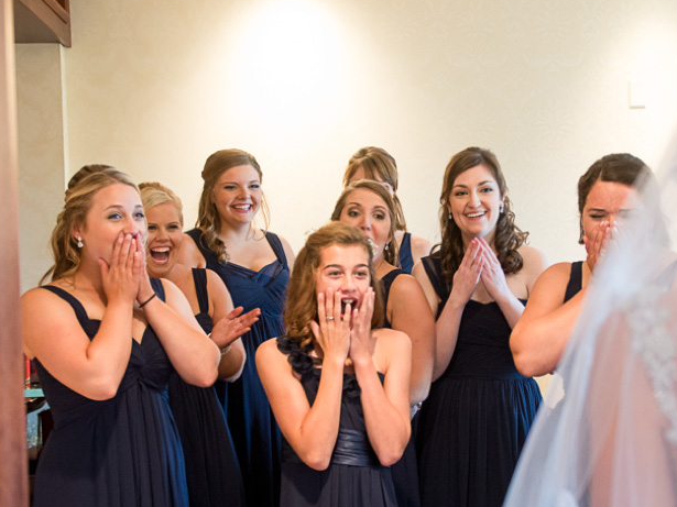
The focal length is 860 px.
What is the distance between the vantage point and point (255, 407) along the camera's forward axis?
2625 mm

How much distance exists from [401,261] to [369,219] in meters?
0.31

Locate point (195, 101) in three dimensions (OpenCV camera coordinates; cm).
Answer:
(-64, -68, 395)

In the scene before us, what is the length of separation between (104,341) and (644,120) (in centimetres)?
301

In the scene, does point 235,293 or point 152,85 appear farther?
point 152,85

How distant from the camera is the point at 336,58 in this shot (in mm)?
3947

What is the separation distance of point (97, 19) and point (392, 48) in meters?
1.31

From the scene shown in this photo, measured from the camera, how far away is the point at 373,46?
395cm

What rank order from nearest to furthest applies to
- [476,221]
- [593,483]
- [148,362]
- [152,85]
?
[593,483] → [148,362] → [476,221] → [152,85]

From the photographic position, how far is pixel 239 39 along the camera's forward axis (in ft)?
12.9

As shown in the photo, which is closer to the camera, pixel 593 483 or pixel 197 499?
pixel 593 483

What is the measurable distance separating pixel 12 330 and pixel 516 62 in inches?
129

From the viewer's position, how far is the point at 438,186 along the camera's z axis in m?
4.00

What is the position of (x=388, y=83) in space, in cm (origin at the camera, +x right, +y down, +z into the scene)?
(23, -78, 395)

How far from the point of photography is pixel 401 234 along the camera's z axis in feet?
9.55

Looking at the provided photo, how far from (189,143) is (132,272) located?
213 centimetres

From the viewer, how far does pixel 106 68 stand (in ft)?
12.9

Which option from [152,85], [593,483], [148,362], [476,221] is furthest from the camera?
[152,85]

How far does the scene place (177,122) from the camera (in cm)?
396

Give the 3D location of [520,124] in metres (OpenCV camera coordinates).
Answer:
(0.85, -0.60, 3.97)

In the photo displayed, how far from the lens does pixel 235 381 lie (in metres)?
2.59

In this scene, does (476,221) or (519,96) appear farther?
(519,96)

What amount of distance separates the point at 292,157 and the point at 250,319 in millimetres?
1736
